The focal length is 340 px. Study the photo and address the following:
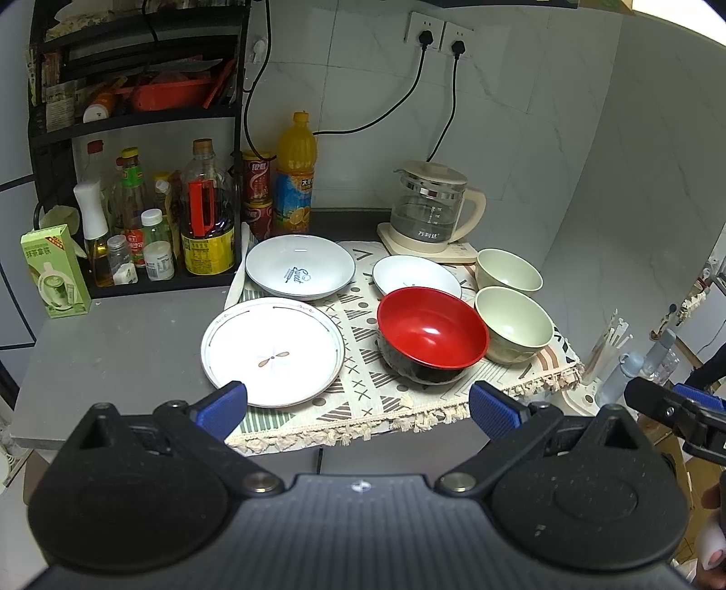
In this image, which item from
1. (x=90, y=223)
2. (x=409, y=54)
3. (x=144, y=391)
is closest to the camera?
(x=144, y=391)

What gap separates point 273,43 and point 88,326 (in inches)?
24.82

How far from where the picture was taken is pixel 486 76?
2.223 feet

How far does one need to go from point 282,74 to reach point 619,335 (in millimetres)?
1083

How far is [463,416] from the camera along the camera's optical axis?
1.583 feet

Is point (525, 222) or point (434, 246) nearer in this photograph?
point (434, 246)

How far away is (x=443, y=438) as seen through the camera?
59.8cm

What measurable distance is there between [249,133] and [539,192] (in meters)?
0.922

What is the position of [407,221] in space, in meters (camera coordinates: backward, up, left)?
(-0.708, 0.181, -0.096)

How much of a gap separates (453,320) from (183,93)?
556 millimetres

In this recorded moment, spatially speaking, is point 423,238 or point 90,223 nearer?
point 90,223

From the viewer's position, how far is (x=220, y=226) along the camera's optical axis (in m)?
0.530

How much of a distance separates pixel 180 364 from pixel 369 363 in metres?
0.281

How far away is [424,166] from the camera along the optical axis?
2.217 feet

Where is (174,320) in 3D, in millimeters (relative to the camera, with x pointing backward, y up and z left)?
(-499, -25, 313)

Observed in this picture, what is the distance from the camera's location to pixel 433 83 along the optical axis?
2.163ft

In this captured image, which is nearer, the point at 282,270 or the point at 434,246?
the point at 282,270

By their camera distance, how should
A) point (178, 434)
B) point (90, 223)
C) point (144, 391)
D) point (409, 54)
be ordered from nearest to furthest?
point (178, 434)
point (144, 391)
point (90, 223)
point (409, 54)

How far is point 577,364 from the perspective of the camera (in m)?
0.573

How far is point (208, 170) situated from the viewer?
1.546 feet

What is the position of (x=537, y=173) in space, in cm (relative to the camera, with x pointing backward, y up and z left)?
(-94.1, 43.1, -57.2)

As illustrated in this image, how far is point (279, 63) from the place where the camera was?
53.4 cm

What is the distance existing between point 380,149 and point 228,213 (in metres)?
0.403
